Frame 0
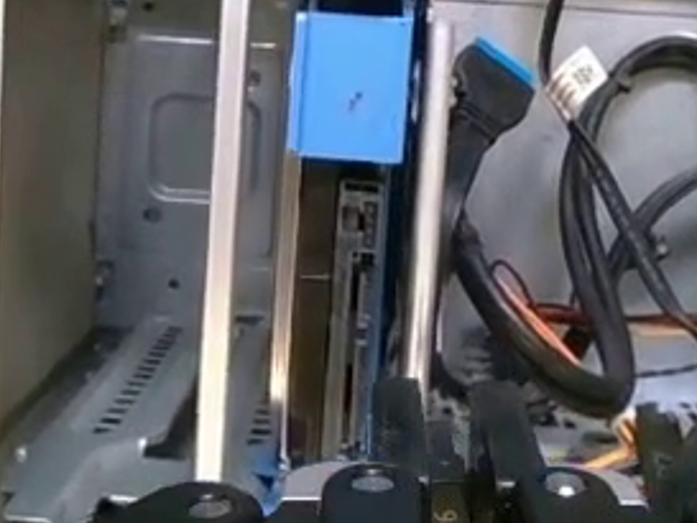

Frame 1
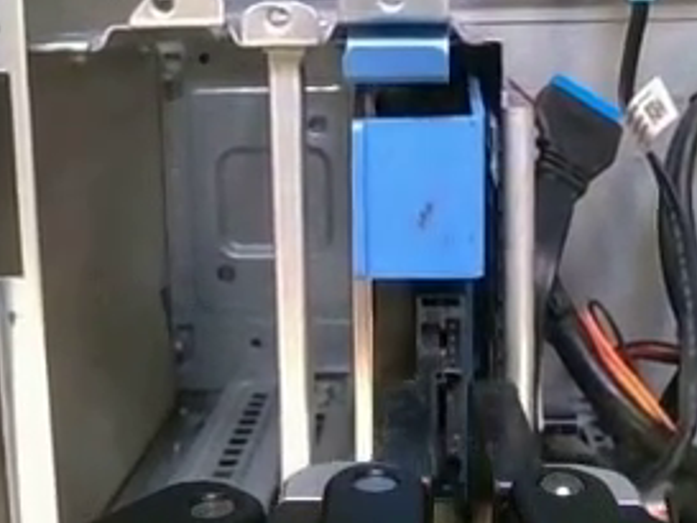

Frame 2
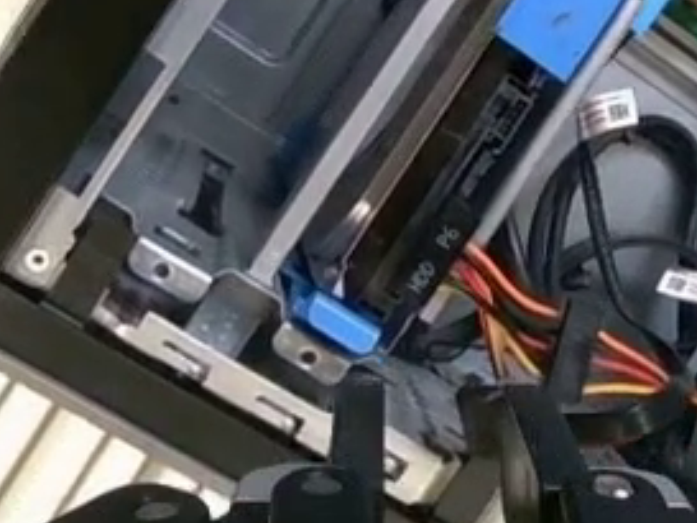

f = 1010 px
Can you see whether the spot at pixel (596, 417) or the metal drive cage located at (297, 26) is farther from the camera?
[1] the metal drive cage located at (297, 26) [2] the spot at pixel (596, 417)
1
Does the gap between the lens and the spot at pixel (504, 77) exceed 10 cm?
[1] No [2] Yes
2
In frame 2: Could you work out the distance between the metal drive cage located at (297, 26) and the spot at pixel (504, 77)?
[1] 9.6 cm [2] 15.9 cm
2
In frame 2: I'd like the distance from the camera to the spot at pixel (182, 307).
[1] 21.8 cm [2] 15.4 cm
1
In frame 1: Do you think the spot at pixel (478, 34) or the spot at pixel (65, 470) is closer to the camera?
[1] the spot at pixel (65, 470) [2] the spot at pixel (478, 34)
1
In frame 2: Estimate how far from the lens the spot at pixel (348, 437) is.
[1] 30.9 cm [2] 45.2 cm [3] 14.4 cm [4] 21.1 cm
3
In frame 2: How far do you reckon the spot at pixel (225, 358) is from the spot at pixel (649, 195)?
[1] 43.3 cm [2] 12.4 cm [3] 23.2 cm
3
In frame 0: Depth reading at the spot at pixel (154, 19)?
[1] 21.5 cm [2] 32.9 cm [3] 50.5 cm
2
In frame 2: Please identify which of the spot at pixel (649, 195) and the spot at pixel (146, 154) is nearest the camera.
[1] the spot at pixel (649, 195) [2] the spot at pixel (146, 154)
2
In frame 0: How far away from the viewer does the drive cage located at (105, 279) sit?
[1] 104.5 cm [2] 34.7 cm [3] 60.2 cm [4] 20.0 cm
2
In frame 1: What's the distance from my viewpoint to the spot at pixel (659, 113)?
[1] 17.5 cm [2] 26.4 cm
2
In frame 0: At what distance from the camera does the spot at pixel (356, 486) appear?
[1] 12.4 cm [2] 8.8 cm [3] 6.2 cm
1
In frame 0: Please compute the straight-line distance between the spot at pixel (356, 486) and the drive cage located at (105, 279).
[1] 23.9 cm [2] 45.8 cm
1
